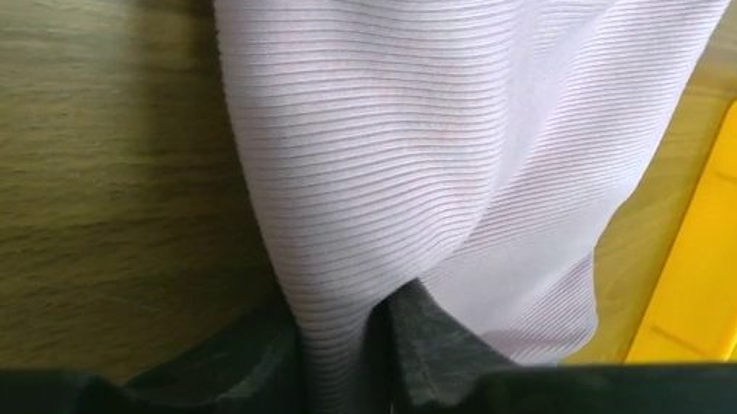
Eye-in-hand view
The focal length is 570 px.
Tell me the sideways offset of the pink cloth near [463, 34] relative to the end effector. 0.024 metres to the right.
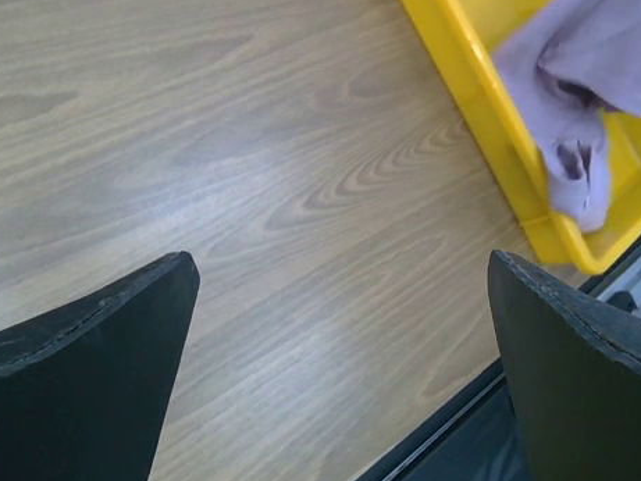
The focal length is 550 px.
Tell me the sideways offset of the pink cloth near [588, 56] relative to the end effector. 0.219 metres to the right.
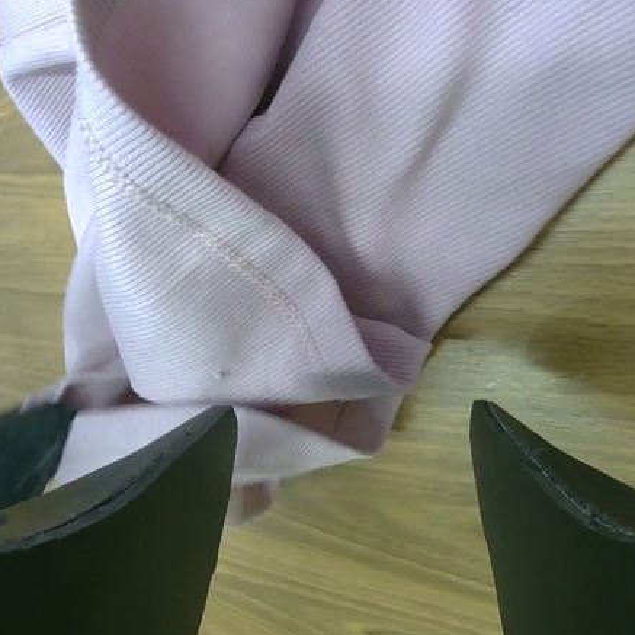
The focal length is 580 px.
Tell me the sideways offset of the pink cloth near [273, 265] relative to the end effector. 0.019 metres to the left.
